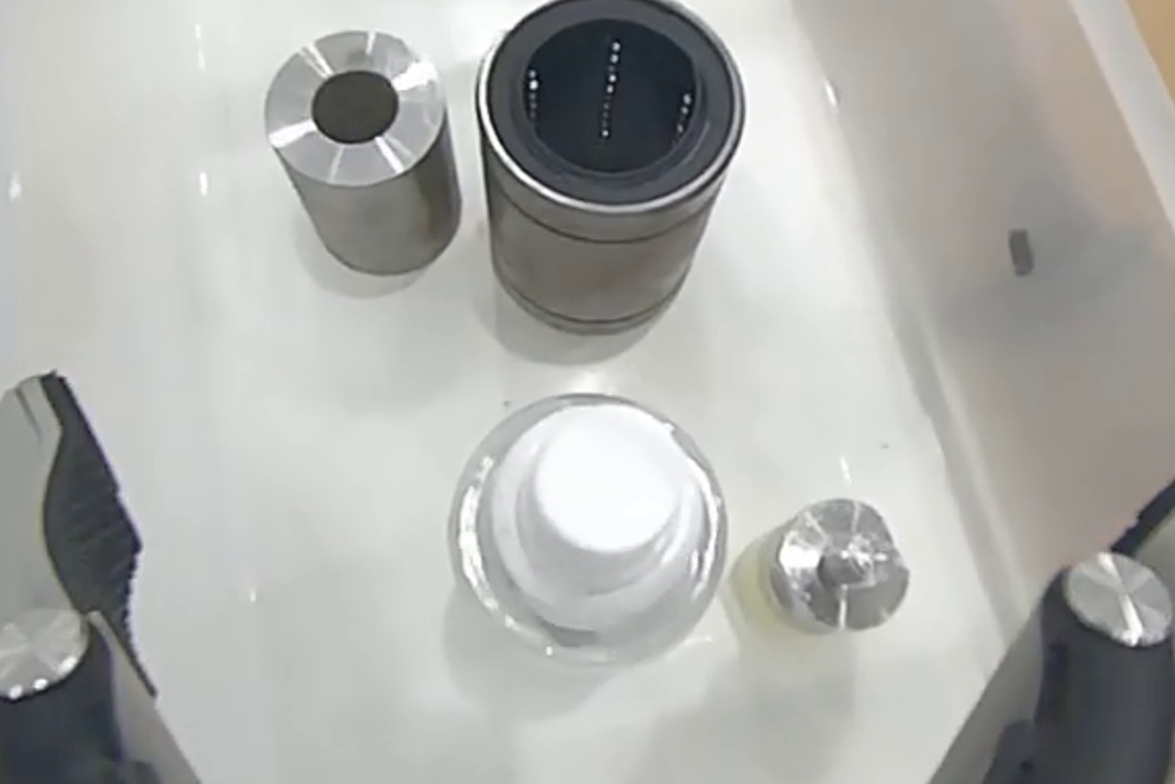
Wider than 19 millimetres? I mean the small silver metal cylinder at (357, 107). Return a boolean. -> True
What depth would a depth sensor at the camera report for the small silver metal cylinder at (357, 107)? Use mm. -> 215 millimetres.
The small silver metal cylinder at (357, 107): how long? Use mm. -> 59 millimetres.
